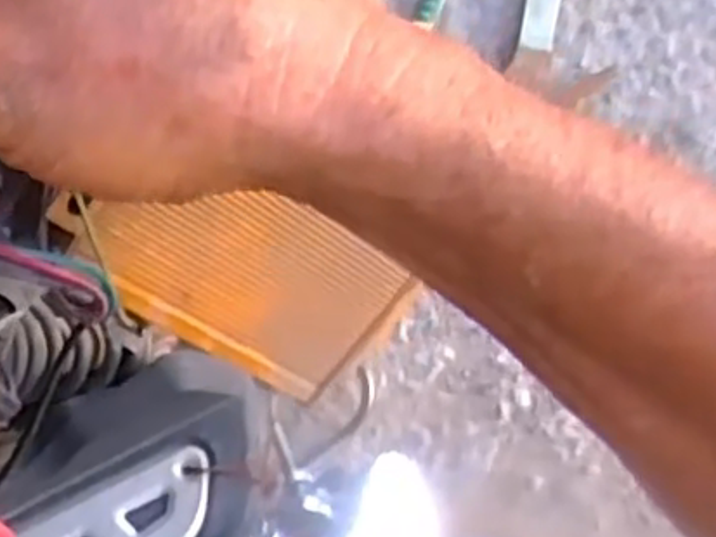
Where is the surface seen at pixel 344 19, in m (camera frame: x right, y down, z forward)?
(-0.004, -0.047, 0.207)

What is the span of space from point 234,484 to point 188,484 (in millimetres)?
21

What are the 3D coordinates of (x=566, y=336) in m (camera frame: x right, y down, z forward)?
(0.042, 0.014, 0.234)

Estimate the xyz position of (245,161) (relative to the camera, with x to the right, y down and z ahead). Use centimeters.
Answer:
(-2.2, -2.0, 20.6)

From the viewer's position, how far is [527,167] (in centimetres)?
20.7

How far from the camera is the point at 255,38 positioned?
0.647 ft

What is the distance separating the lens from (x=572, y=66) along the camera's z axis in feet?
2.995

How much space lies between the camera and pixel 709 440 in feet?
0.794

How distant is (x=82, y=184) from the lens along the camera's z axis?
0.207m

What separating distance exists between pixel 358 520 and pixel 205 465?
31.8 centimetres

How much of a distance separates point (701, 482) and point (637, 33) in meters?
0.748

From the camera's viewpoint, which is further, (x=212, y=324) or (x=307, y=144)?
(x=212, y=324)

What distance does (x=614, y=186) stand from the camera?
8.30 inches

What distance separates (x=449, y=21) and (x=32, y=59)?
2.534 ft

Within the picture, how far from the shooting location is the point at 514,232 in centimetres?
21.3

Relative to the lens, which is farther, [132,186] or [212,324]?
[212,324]

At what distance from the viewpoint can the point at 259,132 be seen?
0.660 ft

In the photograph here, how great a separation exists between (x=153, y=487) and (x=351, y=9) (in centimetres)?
32.1

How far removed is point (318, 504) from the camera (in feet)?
2.584

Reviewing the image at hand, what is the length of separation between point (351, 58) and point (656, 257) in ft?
0.228
